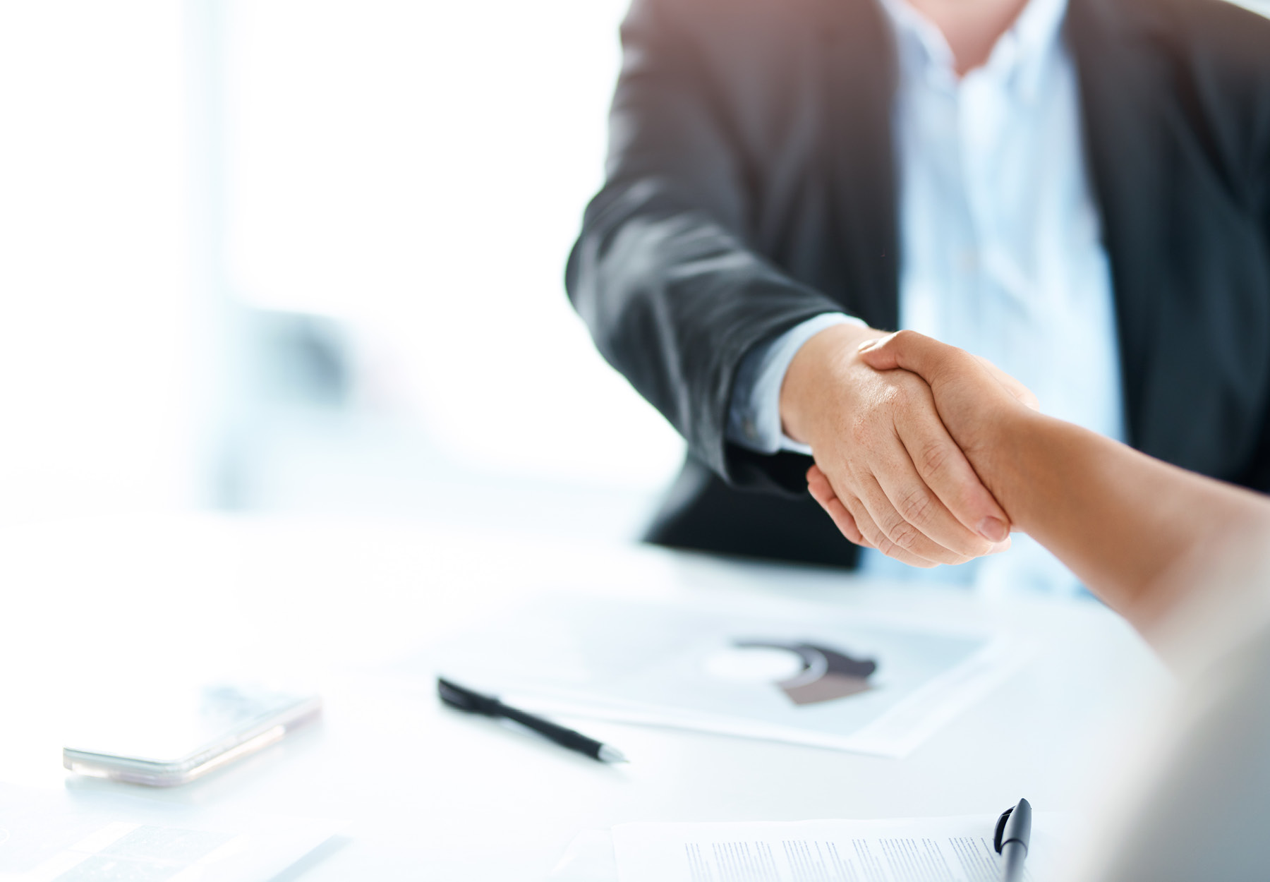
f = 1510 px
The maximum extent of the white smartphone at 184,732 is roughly 0.128 meters.
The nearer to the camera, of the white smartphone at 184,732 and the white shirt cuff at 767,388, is the white smartphone.
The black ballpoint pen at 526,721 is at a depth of 0.766 meters.
